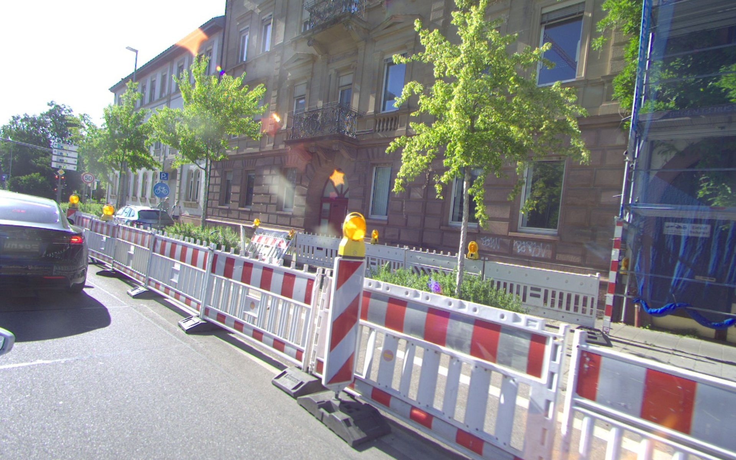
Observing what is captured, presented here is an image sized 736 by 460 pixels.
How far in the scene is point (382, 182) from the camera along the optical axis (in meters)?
13.7

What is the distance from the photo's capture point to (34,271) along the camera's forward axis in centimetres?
491

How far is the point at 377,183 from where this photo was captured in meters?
13.8

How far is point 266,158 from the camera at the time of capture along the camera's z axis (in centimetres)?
1802

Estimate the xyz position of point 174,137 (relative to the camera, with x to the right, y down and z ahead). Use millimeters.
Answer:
(-7049, -3587, 13693)

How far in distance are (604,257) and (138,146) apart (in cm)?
2229

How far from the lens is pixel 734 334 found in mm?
7226

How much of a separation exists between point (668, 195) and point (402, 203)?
6.77 meters

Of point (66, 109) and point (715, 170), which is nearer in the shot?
point (715, 170)

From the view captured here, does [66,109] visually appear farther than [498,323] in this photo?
Yes

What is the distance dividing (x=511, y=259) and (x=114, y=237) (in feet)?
30.9

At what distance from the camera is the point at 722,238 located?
5981 mm

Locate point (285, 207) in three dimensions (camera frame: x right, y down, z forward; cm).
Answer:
(-384, -143, 1727)

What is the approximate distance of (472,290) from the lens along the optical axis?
6.57m

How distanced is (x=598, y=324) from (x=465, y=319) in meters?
3.37

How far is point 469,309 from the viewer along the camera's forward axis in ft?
20.7

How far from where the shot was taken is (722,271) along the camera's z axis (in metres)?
5.96

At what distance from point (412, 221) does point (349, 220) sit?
2.83 m

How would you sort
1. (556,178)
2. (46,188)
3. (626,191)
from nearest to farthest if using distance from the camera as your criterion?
(626,191) → (556,178) → (46,188)

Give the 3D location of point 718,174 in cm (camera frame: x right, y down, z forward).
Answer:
(651, -117, 705)

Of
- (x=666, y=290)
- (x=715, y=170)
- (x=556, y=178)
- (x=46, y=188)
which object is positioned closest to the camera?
(x=666, y=290)

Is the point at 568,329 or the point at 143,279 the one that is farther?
the point at 568,329

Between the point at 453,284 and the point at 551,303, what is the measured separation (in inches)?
80.2
